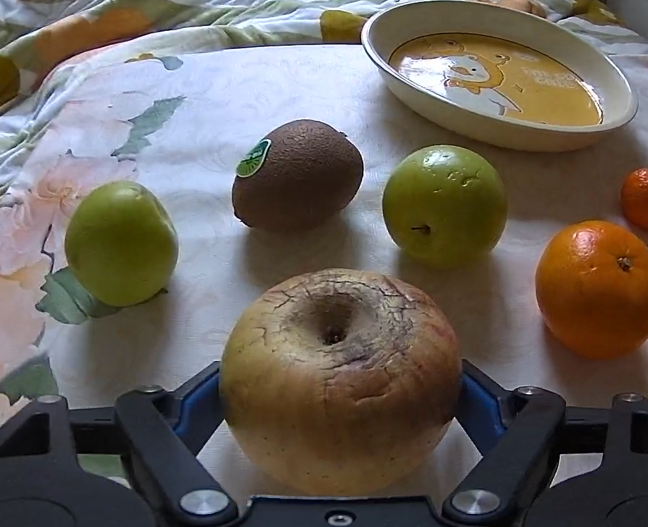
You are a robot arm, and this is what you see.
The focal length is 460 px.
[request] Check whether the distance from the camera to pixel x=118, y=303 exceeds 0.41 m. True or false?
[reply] False.
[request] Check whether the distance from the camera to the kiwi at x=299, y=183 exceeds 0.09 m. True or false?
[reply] True.
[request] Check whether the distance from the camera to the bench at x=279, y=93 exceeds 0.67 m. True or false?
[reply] False.
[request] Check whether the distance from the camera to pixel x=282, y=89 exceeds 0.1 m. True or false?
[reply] True.
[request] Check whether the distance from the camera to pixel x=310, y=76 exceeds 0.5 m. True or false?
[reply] False.
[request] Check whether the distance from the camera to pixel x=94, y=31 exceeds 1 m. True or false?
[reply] False.
